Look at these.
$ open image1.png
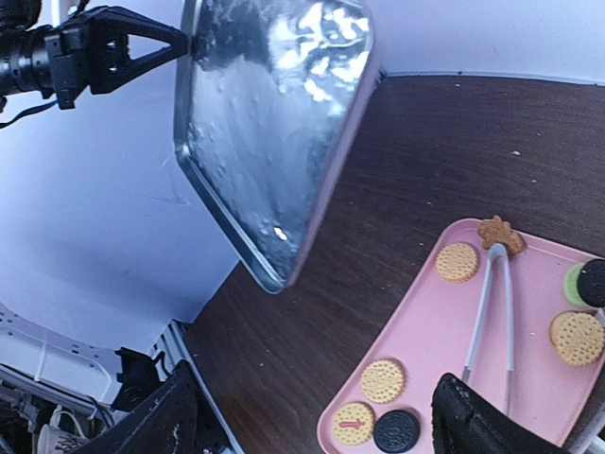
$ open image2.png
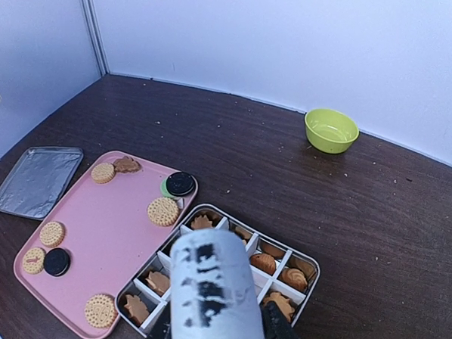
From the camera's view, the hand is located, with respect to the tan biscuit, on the right.
